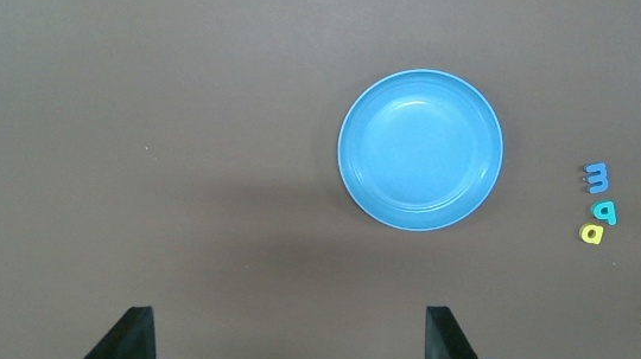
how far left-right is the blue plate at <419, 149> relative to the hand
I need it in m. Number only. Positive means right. 0.131
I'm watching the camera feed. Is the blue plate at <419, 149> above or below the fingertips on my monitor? Above.
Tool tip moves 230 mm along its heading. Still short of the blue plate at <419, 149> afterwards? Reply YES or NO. YES.
